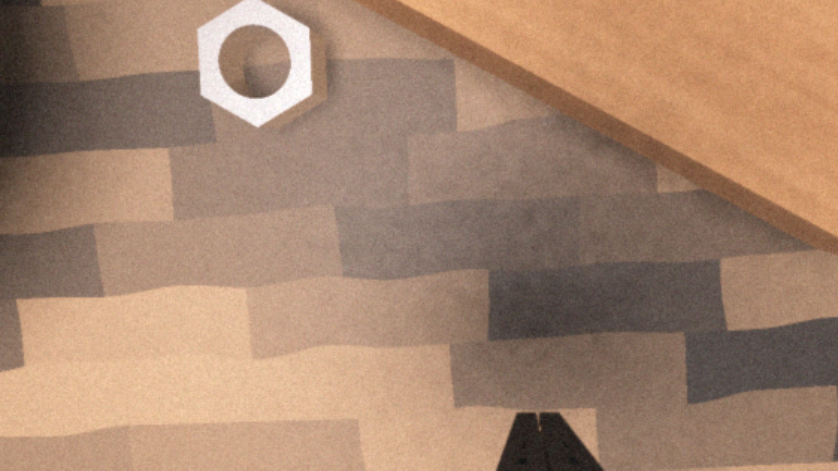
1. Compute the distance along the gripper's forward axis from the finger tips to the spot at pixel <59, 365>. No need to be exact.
3 cm.
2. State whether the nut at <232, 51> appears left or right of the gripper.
Left.
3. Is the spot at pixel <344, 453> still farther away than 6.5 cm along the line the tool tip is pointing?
No.
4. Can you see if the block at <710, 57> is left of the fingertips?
No.
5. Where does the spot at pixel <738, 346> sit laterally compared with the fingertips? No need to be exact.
6 cm to the right.
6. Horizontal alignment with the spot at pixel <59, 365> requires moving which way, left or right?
Left.
